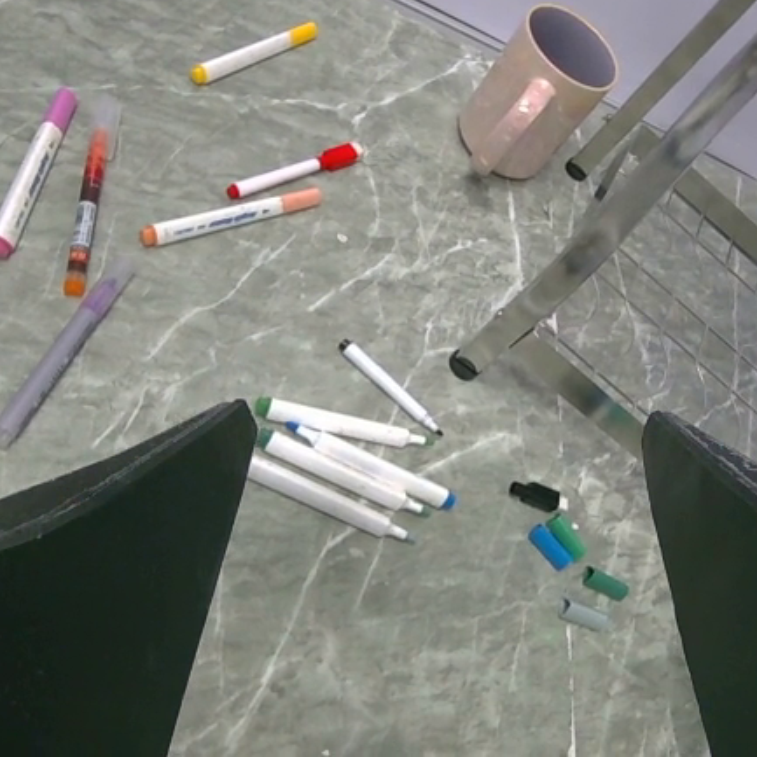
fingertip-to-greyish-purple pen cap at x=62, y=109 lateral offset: 24.9 centimeters to the left.
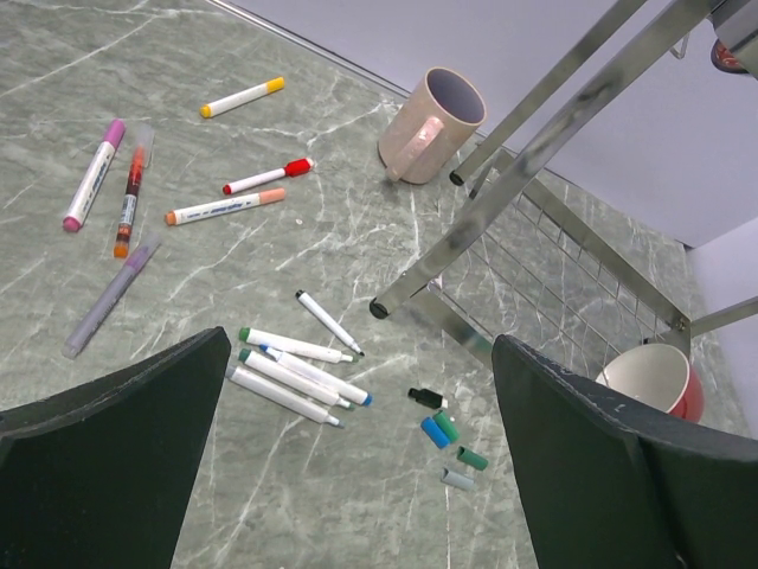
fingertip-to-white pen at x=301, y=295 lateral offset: 6.9 centimeters to the left.
